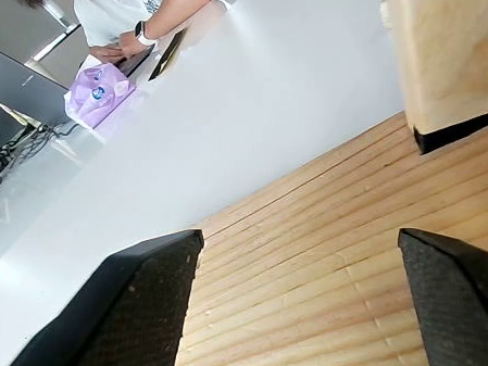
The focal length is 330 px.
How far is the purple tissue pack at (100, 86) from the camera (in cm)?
59.7
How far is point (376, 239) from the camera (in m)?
0.131
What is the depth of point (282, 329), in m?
0.130
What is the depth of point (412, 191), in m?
0.135
